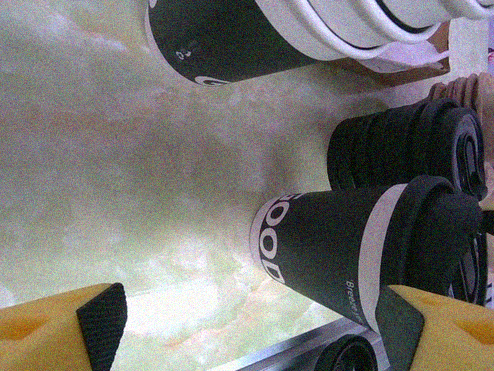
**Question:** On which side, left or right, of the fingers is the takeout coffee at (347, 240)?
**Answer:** right

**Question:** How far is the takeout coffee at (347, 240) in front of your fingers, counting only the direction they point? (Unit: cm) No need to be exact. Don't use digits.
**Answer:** five centimetres

